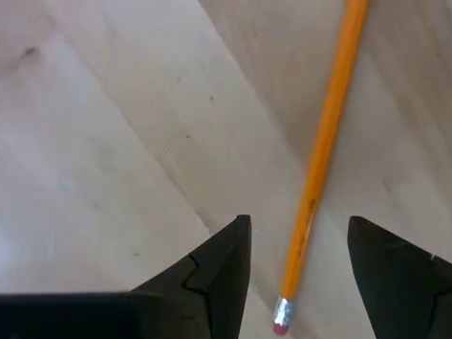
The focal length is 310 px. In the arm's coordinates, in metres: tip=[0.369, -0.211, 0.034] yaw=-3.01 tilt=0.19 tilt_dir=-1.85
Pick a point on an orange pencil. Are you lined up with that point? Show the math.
Orange pencil: pixel (326, 157)
Spot straight below the gripper: (295, 214)
Offset right in the image ≈ 0.012 m
Offset up in the image ≈ 0.024 m
Image right, in the arm's axes = (cos(yaw), sin(yaw)) = (cos(-3.01), sin(-3.01)) = (-0.991, -0.131)
Image up, in the arm's axes = (-sin(yaw), cos(yaw)) = (0.131, -0.991)
Move = offset right × image right + offset up × image up = 0.012 × (-0.991, -0.131) + 0.024 × (0.131, -0.991) = (-0.009, -0.025) m
Goal = tip + move = (0.369, -0.211) + (-0.009, -0.025) = (0.360, -0.236) m
Length of the move = √((-0.009)² + (-0.025)²) = 0.027 m
Lined up (within 0.02 m)? 0.027 ≥ 0.02, so no
